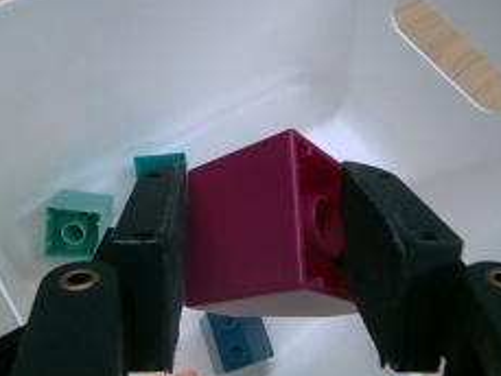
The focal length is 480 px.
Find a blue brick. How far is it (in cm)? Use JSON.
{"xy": [241, 339], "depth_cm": 24.3}
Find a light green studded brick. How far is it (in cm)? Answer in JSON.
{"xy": [77, 221], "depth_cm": 25.8}
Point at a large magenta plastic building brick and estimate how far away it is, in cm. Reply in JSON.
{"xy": [250, 226], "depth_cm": 9.7}
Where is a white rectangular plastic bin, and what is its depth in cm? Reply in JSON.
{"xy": [453, 147], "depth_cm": 28.3}
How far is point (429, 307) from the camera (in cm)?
7.4
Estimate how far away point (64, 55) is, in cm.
21.0
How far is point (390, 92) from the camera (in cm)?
30.4
